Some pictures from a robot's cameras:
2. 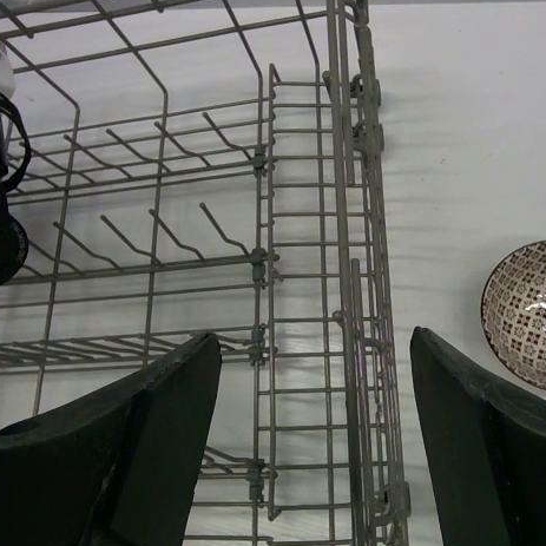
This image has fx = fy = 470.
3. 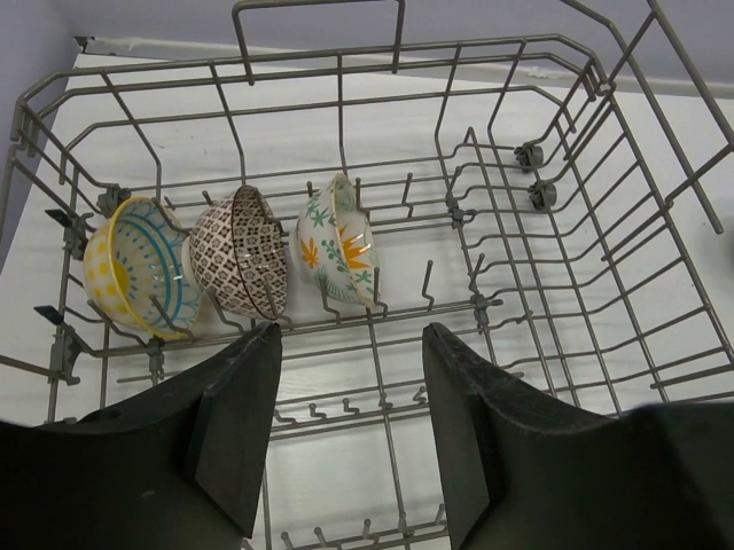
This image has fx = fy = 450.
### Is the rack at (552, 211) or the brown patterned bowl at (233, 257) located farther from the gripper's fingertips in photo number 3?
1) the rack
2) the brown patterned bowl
1

